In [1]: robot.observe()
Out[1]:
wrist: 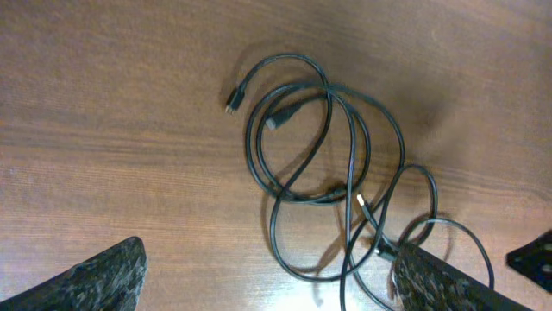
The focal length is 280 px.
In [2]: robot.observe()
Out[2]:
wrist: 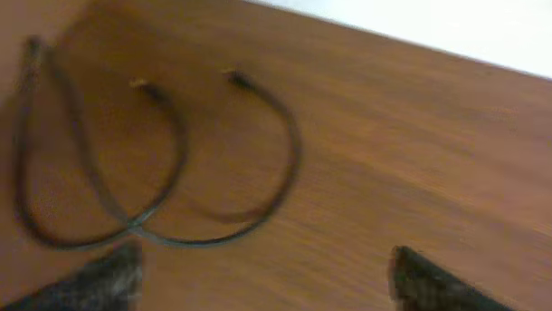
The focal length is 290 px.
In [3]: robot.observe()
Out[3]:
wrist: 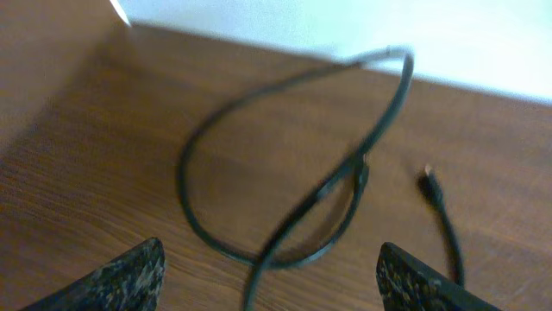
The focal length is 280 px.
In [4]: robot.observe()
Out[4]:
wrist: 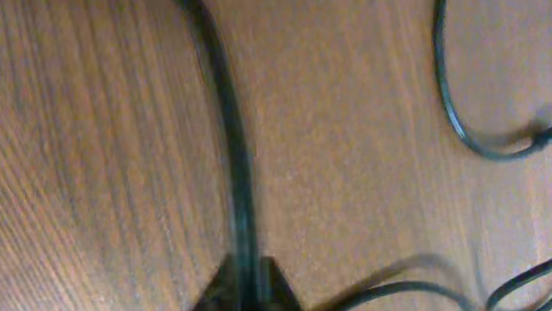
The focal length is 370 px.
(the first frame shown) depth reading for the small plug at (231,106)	298 millimeters.
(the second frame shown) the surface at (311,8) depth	330 millimeters.
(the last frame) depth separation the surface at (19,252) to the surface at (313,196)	61 millimeters.
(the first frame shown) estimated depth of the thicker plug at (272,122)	313 millimeters.
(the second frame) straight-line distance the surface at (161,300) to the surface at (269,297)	90 millimeters.
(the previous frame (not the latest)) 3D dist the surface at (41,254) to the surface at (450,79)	406 millimeters.
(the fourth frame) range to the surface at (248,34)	158 millimeters.
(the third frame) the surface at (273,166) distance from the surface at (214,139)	66 millimeters.
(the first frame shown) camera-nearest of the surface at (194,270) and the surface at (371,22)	The surface at (194,270).
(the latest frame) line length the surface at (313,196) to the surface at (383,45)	89 millimeters.
